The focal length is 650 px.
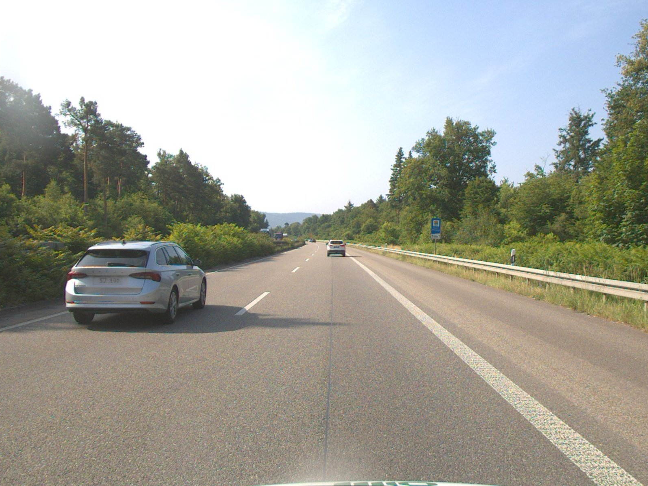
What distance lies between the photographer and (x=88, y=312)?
9.48 m

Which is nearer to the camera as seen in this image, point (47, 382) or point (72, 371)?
point (47, 382)

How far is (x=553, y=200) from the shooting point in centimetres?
7723

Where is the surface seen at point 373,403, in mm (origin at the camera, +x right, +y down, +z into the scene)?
(469, 1451, 6181)

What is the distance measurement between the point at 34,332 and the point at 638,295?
10.6 meters

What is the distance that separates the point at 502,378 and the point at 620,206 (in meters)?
17.0

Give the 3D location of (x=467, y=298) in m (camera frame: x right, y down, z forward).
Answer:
(3.89, 1.43, 17.61)

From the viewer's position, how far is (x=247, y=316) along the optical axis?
1313cm

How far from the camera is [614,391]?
664 centimetres

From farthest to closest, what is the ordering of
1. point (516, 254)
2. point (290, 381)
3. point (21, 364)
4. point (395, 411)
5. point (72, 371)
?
point (516, 254) → point (21, 364) → point (72, 371) → point (290, 381) → point (395, 411)

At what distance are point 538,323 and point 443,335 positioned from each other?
260cm

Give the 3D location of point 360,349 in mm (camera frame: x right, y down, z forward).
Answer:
(517, 1423, 9182)

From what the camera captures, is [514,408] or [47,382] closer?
[514,408]

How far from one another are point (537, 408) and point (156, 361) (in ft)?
15.4

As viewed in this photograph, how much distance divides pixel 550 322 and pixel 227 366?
705 cm

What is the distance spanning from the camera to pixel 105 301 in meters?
9.57

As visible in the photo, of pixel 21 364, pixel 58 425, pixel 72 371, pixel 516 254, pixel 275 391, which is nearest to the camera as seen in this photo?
pixel 58 425

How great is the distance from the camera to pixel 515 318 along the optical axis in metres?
13.1

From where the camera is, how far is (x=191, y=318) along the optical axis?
502 inches

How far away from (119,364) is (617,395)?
5.74 metres

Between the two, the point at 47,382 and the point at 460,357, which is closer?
the point at 47,382

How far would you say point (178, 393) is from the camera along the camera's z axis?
6.54 metres

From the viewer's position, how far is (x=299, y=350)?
359 inches
